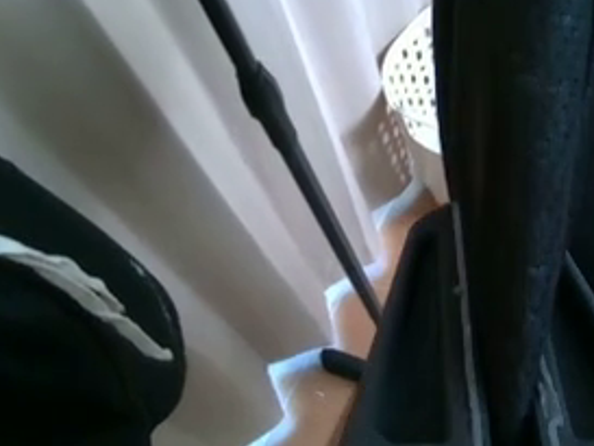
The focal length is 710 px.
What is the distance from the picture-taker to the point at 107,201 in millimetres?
880

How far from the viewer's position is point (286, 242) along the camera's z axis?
3.819 ft

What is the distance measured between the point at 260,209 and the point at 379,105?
0.323 metres

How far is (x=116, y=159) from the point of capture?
850 millimetres

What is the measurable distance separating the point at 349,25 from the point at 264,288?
433 mm

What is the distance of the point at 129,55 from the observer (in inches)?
30.98

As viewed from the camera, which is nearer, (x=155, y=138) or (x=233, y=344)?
(x=155, y=138)

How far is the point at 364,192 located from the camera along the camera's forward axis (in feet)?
4.411

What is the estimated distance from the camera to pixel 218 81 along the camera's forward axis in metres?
0.896

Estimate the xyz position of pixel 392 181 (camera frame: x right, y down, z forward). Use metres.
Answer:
(0.195, -0.084, 1.428)

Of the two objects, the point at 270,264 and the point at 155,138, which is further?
the point at 270,264

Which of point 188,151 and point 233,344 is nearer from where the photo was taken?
point 188,151

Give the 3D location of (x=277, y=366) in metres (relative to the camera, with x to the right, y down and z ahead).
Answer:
(-0.034, 0.271, 1.350)

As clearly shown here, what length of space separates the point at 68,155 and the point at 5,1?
0.190 m

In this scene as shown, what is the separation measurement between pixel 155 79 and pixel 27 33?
16.0cm

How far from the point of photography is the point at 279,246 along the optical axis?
1155 mm

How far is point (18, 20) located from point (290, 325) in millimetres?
738

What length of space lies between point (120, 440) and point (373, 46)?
818mm

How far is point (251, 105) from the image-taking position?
667 millimetres

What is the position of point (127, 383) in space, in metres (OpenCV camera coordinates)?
(-0.114, 0.111, 0.507)

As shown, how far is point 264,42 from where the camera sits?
0.958 m
